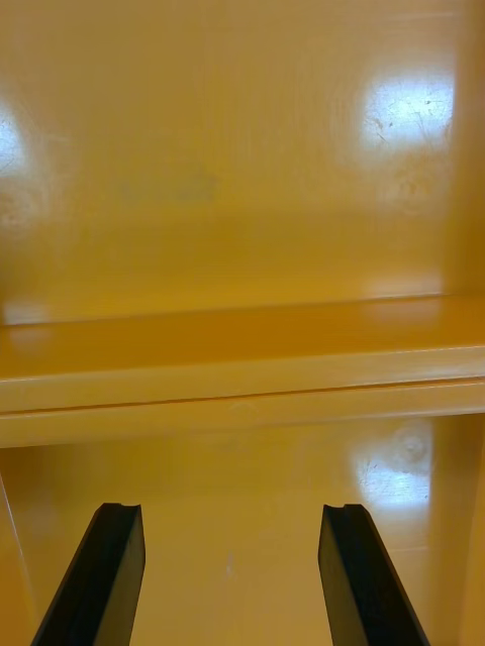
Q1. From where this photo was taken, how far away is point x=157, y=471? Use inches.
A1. 9.7 in.

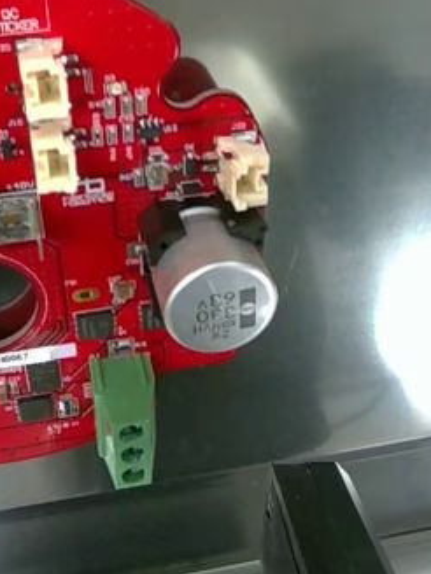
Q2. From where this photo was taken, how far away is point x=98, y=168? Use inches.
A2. 3.8 in.

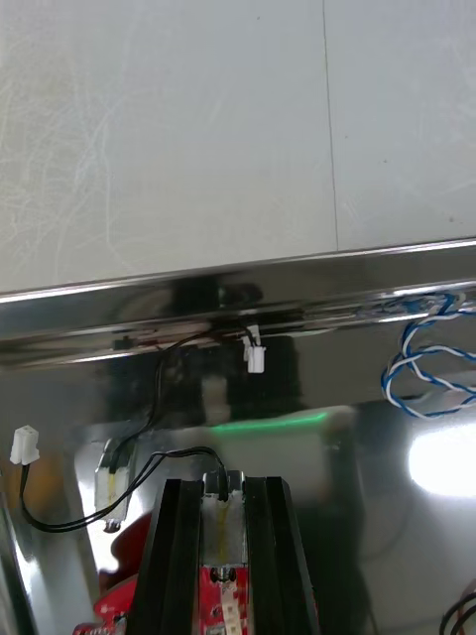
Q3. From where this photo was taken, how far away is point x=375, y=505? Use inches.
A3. 6.0 in.

